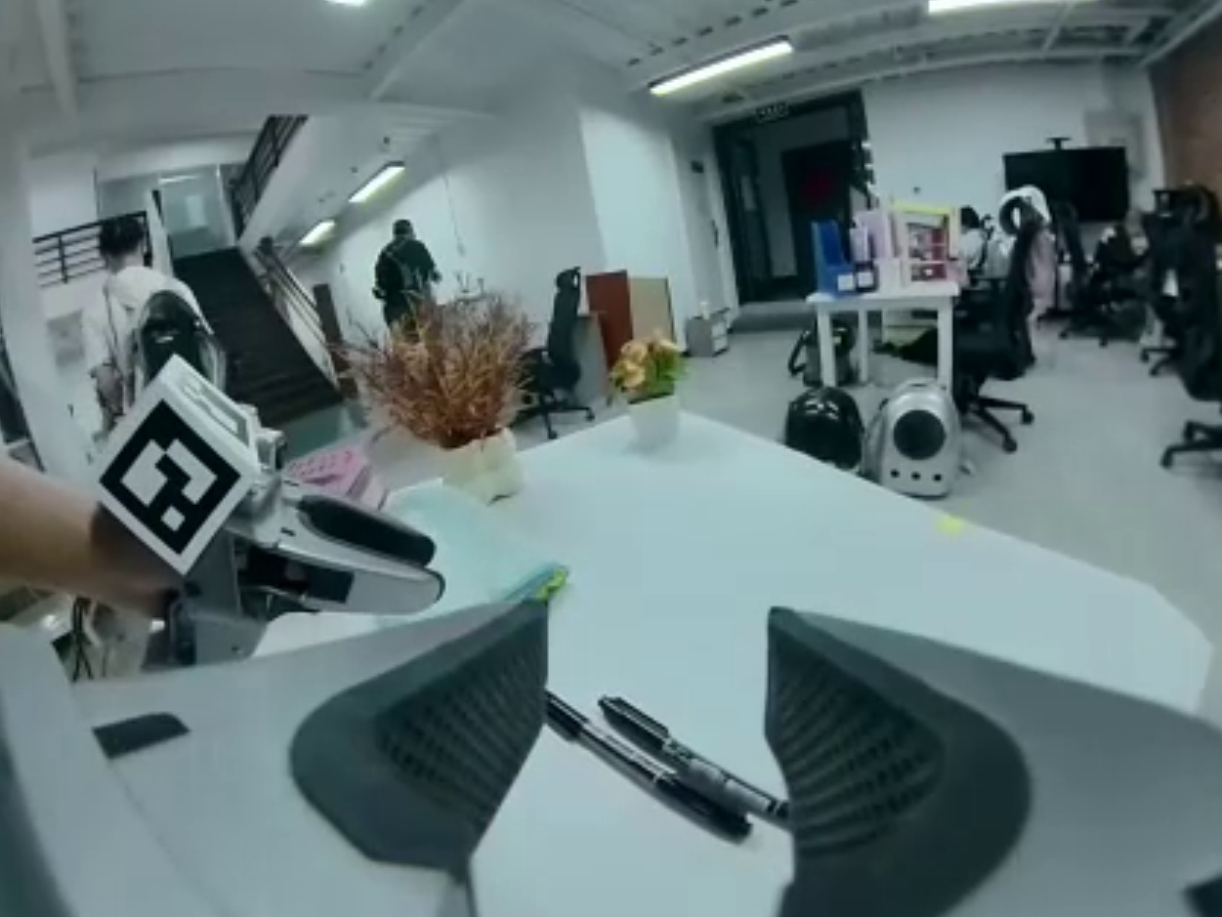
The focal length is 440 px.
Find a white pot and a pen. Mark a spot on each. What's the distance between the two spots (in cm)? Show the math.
White pot: at (487, 473), depth: about 49.9 cm
Pen: at (704, 774), depth: about 17.4 cm
Offset across the image: about 23.4 cm
Depth offset = 49.9 - 17.4 = 32.5 cm
Total distance = sqrt(offset across the image^2 + depth offset^2) = sqrt(23.4^2 + 32.5^2) = 40.0 cm
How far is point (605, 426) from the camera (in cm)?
70.6
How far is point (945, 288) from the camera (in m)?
1.557
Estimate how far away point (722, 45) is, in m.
2.967
